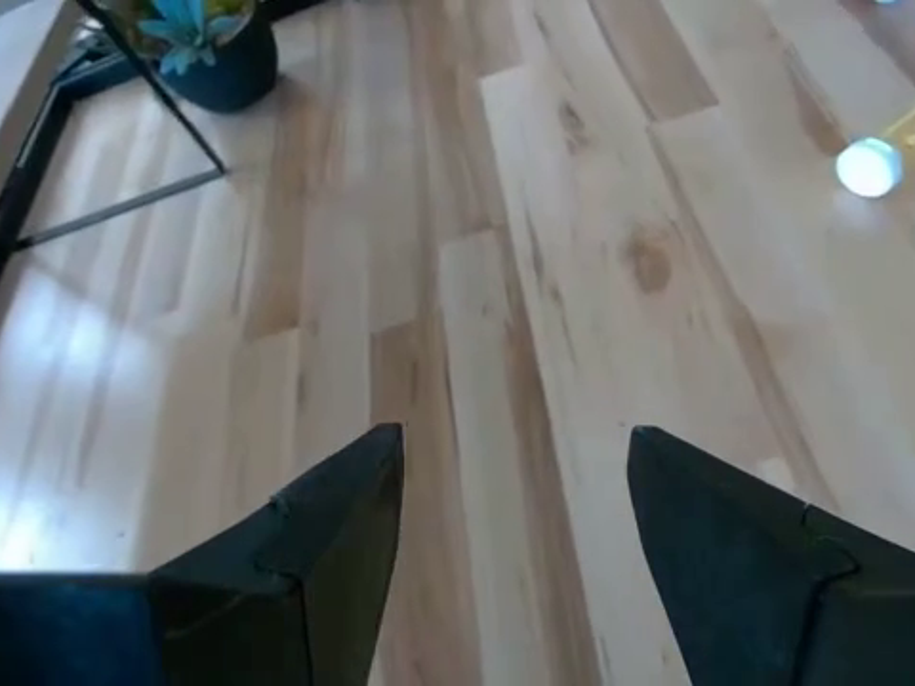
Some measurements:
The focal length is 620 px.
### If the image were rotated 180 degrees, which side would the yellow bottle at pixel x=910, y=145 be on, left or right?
left

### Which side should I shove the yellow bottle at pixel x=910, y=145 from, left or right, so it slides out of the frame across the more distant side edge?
right

